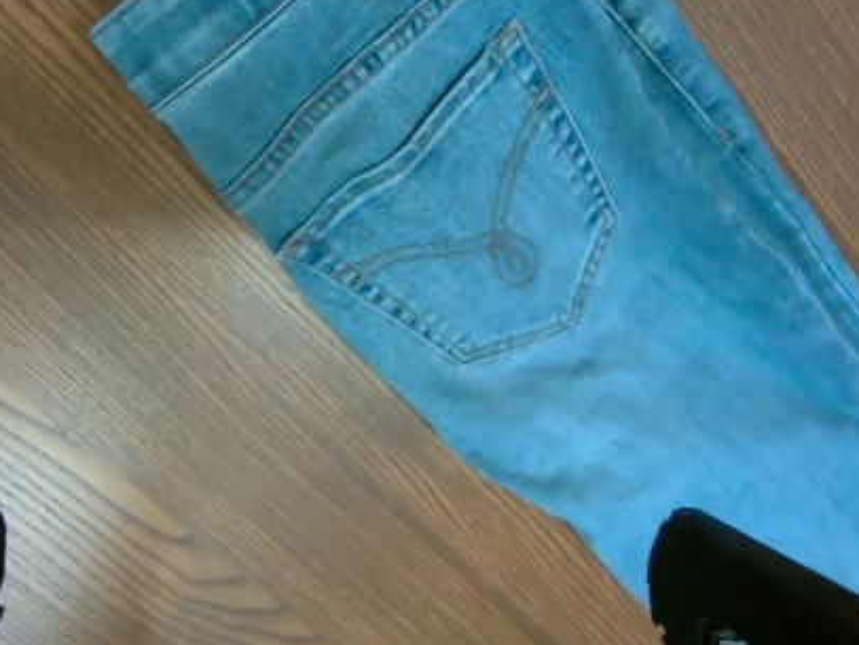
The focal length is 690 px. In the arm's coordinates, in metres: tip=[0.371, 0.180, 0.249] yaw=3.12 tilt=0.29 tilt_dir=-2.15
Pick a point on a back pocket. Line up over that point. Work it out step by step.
Back pocket: at (477, 225)
Going straight down, the gripper lands at: (251, 249)
Gap right in the image ≈ 0.102 m
Gap up in the image ≈ 0.015 m
Image right, in the arm's axes = (cos(yaw), sin(yaw)) = (cos(3.12), sin(3.12)) = (-1.000, 0.022)
Image up, in the arm's axes = (-sin(yaw), cos(yaw)) = (-0.022, -1.000)
Move = gap right · image right + gap up · image up = 0.102 · (-1.000, 0.022) + 0.015 · (-0.022, -1.000) = (-0.102, -0.013) m
New position = tip + move = (0.371, 0.180) + (-0.102, -0.013) = (0.269, 0.167) m
Length of the move = √((-0.102)² + (-0.013)²) = 0.103 m
Lined up before moving (within 0.02 m)? 0.103 ≥ 0.02, so no
